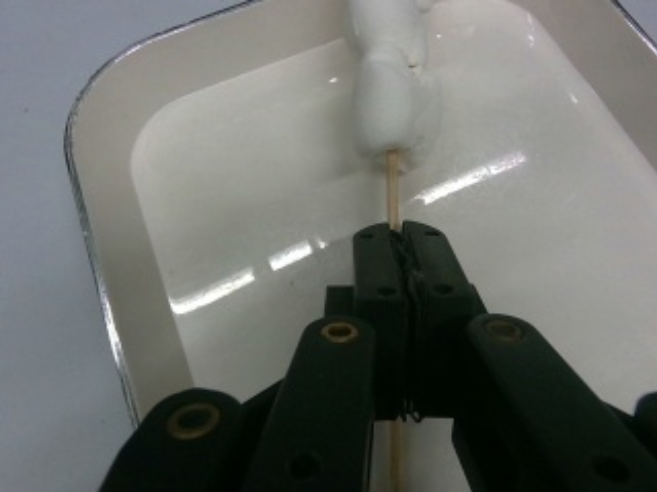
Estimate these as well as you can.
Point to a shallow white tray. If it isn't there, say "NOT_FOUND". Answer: (183, 132)
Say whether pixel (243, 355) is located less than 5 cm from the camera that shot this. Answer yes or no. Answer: No.
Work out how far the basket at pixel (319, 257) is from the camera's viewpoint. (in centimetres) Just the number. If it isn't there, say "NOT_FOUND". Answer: NOT_FOUND
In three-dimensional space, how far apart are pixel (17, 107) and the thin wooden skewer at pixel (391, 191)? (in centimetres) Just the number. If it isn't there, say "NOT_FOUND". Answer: 12.5
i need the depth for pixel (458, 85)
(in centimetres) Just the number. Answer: 13.2
